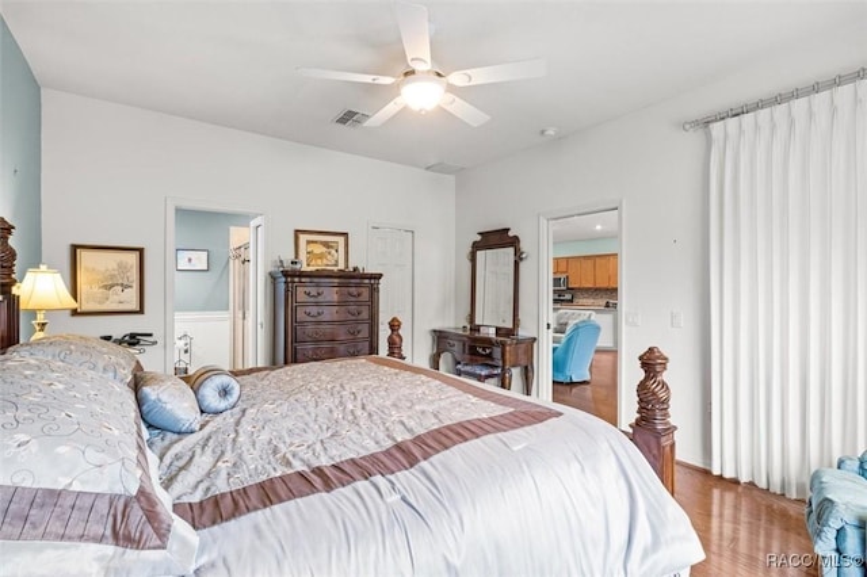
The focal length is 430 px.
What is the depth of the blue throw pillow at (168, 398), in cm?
145.0
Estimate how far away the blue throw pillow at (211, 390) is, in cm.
172.6
